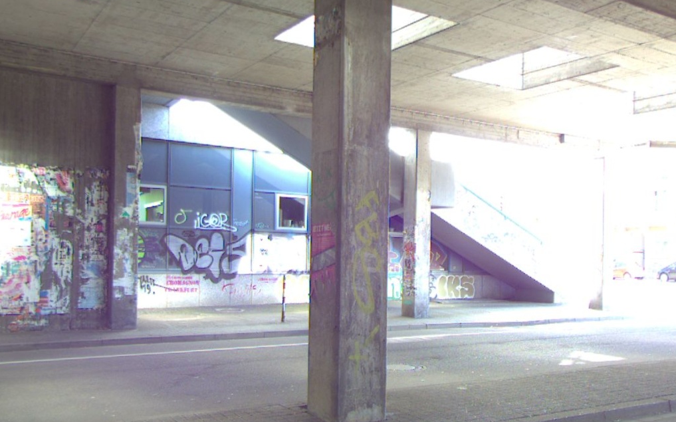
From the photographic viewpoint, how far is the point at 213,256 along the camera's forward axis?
17.0 m

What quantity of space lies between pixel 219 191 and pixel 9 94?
20.9 feet

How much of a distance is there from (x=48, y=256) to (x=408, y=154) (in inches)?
333

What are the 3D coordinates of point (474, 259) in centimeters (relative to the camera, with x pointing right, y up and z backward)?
(446, -153, -2133)

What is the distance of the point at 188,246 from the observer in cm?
1681

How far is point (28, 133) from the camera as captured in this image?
1175cm

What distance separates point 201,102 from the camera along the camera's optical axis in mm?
17047

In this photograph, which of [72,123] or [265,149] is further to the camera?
[265,149]

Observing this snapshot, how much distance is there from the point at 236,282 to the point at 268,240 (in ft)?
4.61

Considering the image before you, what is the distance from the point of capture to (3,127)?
11.5m

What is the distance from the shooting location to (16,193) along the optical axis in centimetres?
1159

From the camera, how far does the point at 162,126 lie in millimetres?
16446

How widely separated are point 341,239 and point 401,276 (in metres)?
11.1

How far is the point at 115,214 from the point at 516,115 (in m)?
10.2

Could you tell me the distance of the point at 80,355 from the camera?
30.4 ft

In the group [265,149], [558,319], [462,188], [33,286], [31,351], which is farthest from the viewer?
[462,188]

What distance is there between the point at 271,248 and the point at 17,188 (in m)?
7.52

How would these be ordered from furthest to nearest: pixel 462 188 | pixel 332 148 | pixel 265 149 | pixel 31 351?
1. pixel 462 188
2. pixel 265 149
3. pixel 31 351
4. pixel 332 148

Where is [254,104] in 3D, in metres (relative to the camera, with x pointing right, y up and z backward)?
(-1.80, 2.18, -14.24)

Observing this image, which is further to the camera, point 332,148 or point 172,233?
point 172,233

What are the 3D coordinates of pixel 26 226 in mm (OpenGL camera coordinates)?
(-5550, -267, -11661)

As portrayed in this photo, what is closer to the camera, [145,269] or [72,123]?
[72,123]

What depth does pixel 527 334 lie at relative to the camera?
1224cm
